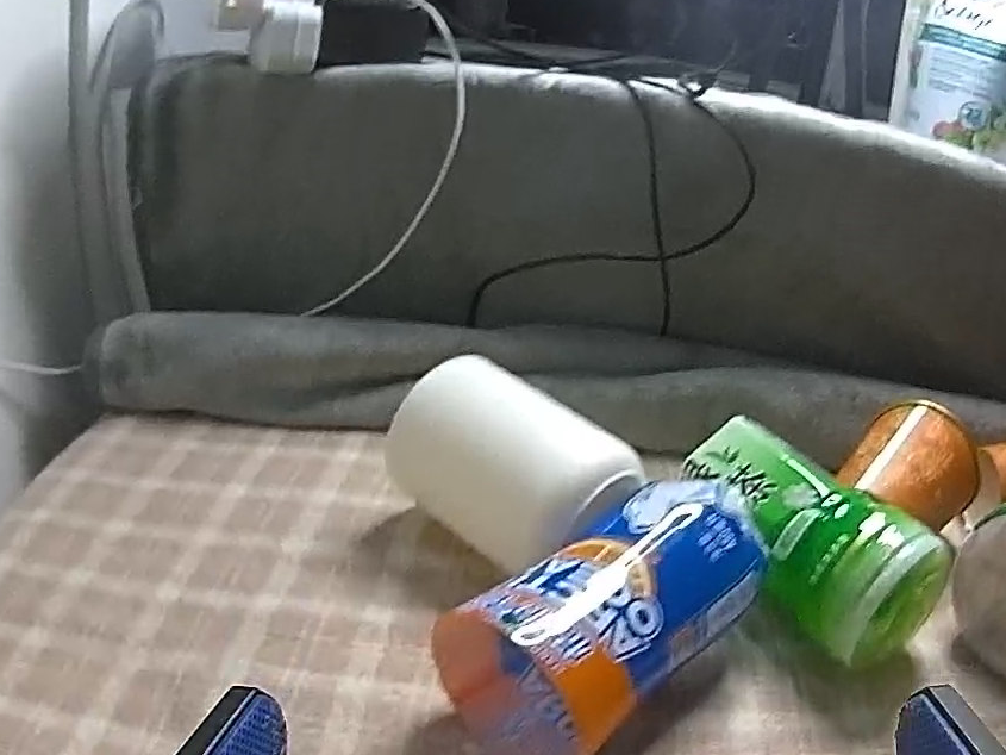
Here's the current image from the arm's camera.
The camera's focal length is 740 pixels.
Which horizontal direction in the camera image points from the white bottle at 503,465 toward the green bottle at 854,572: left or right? right
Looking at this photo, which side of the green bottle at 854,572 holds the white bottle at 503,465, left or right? left
